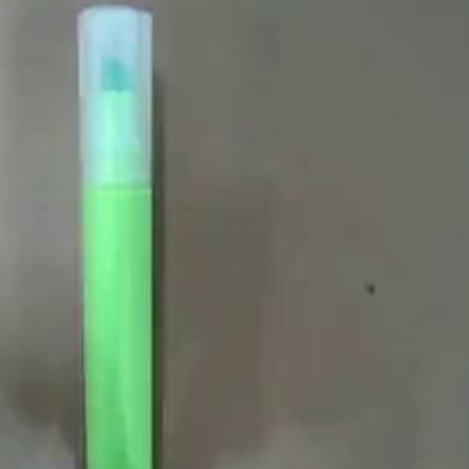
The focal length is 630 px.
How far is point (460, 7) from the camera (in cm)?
13.6
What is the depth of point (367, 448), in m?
0.159
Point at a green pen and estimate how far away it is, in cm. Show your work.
Position in the image: (119, 336)
Opposite edges: (82, 299), (153, 299)
Apparent size = 153 − 82 = 71 px
Actual size ≈ 1.5 cm
Depth = focal length × actual size ÷ apparent size = 630 × 1.5 ÷ 71 = 13.3 cm
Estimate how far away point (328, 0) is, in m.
0.137
